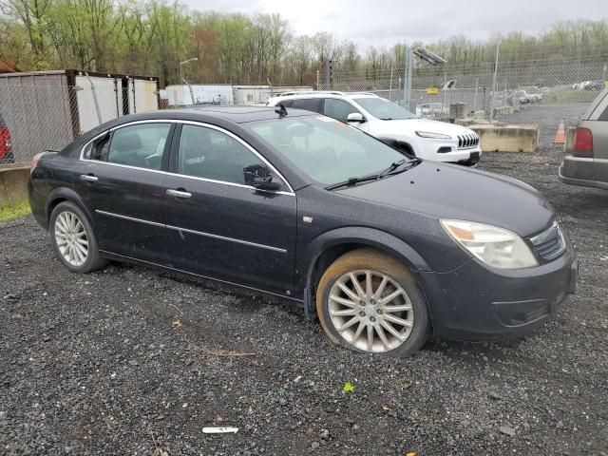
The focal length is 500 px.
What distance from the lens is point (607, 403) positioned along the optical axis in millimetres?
2717

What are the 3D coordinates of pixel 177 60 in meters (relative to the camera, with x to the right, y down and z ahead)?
(-14.64, -19.36, 57.62)

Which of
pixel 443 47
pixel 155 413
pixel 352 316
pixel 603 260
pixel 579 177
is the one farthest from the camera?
pixel 443 47

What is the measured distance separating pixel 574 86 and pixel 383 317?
20.5m

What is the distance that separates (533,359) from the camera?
3.16 m

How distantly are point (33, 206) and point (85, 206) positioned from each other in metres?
1.02

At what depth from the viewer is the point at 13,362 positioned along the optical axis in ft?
10.8

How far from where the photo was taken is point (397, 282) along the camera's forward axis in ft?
9.93

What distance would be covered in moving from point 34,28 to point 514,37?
3549 centimetres

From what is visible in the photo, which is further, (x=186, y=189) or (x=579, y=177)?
(x=579, y=177)

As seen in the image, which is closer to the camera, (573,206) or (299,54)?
(573,206)

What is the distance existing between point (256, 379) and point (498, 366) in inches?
59.0

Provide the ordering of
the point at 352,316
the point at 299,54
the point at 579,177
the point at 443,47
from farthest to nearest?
the point at 299,54 → the point at 443,47 → the point at 579,177 → the point at 352,316

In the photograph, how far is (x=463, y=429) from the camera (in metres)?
2.54

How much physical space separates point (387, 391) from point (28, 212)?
267 inches

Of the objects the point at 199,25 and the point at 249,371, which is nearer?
the point at 249,371

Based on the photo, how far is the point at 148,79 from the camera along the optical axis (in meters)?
15.1

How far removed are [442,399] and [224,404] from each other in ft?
3.99

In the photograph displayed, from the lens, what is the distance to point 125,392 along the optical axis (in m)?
2.92

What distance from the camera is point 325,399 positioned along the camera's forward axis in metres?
2.80

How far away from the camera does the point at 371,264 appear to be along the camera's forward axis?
10.1 feet

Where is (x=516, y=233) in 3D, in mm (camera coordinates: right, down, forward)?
(1250, 31, 2939)

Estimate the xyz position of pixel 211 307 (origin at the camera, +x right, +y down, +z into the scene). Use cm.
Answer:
(-75, 64, 403)
